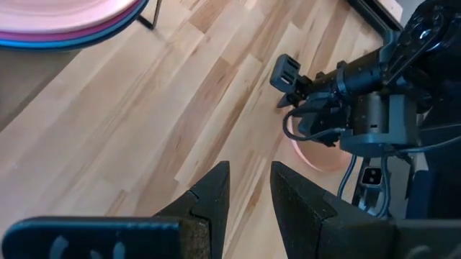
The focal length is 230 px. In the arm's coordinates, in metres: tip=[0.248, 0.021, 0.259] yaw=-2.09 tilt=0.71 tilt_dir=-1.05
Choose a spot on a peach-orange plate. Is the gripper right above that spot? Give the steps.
Peach-orange plate: pixel (29, 16)
Going straight down, the gripper lands at: (166, 184)
Error right in the picture ≈ -0.126 m
Error up in the picture ≈ 0.104 m
Picture right, in the arm's axes = (cos(yaw), sin(yaw)) = (cos(-2.09), sin(-2.09)) = (-0.496, -0.868)
Picture up, in the arm's axes = (-sin(yaw), cos(yaw)) = (0.868, -0.496)
Move = error right × picture right + error up × picture up = -0.126 × (-0.496, -0.868) + 0.104 × (0.868, -0.496) = (0.153, 0.058) m
New position = tip + move = (0.248, 0.021) + (0.153, 0.058) = (0.401, 0.079) m
Length of the move = √(0.153² + 0.058²) = 0.164 m
Lined up (within 0.02 m)? 0.164 ≥ 0.02, so no
